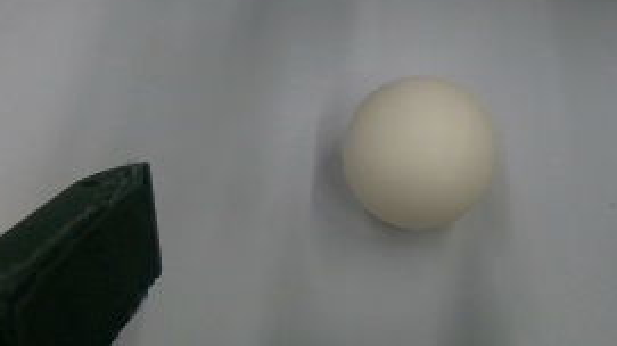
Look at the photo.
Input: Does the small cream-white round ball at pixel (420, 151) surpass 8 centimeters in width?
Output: No
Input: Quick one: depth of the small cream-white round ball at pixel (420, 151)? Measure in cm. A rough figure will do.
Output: The small cream-white round ball at pixel (420, 151) sits about 12 centimeters away.
